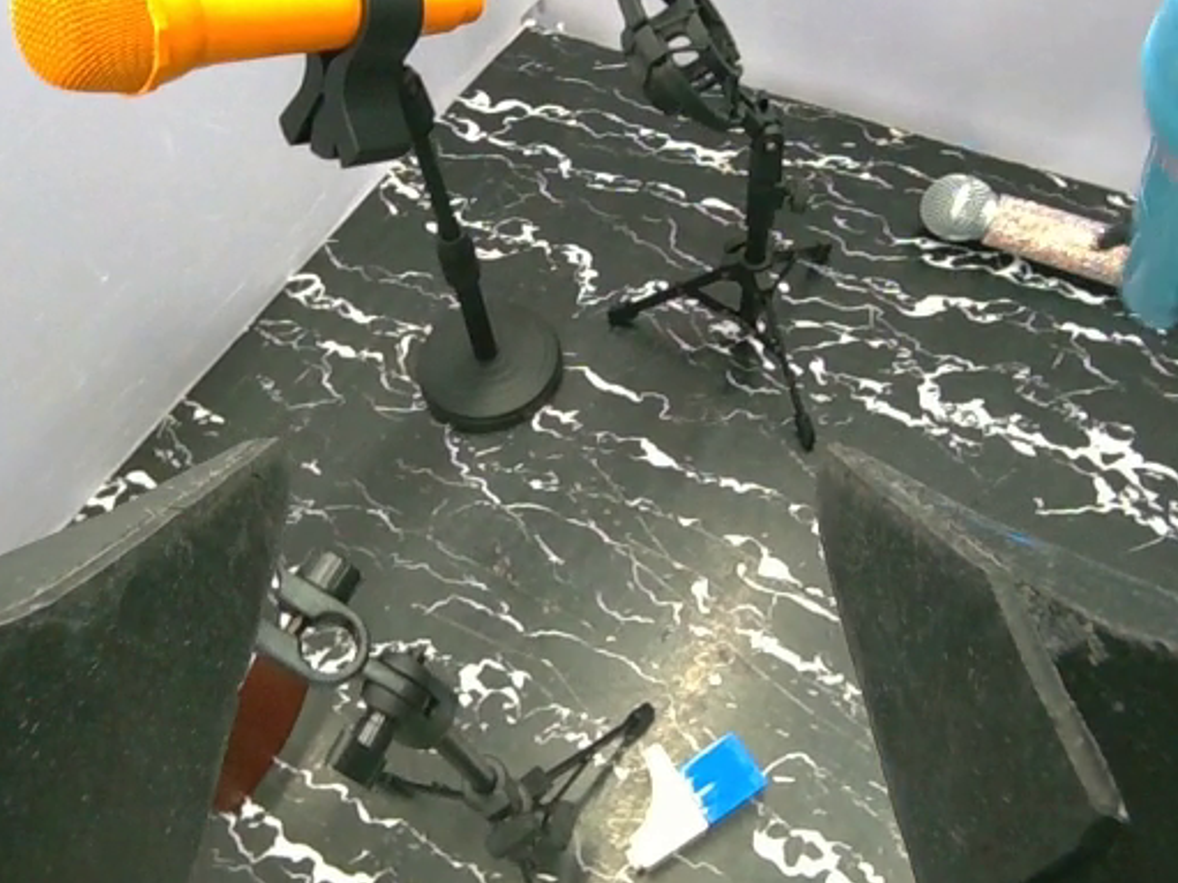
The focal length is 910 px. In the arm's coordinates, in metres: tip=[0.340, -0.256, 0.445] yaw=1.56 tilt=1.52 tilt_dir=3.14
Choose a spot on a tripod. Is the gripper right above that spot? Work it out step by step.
Tripod: pixel (411, 706)
Where the gripper would land: (627, 853)
Error right in the picture ≈ -0.049 m
Error up in the picture ≈ -0.004 m
Picture right, in the arm's axes = (cos(yaw), sin(yaw)) = (cos(1.56), sin(1.56)) = (0.011, 1.000)
Picture up, in the arm's axes = (-sin(yaw), cos(yaw)) = (-1.000, 0.011)
Move = error right * picture right + error up * picture up = -0.049 * (0.011, 1.000) + (-0.004) * (-1.000, 0.011) = (0.003, -0.049) m
New position = tip + move = (0.340, -0.256) + (0.003, -0.049) = (0.343, -0.305) m
Distance to move = sqrt(0.003^2 + (-0.049)^2) = 0.049 m
Lined up (within 0.02 m)? 0.049 >= 0.02, so no
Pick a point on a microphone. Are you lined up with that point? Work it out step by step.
Microphone: pixel (109, 19)
Where the gripper would land: (627, 853)
Error right in the picture ≈ -0.156 m
Error up in the picture ≈ 0.200 m
Picture right, in the arm's axes = (cos(yaw), sin(yaw)) = (cos(1.56), sin(1.56)) = (0.011, 1.000)
Picture up, in the arm's axes = (-sin(yaw), cos(yaw)) = (-1.000, 0.011)
Move = error right * picture right + error up * picture up = -0.156 * (0.011, 1.000) + 0.200 * (-1.000, 0.011) = (-0.202, -0.154) m
New position = tip + move = (0.340, -0.256) + (-0.202, -0.154) = (0.138, -0.410) m
Distance to move = sqrt((-0.202)^2 + (-0.154)^2) = 0.254 m
Lined up (within 0.02 m)? 0.254 >= 0.02, so no
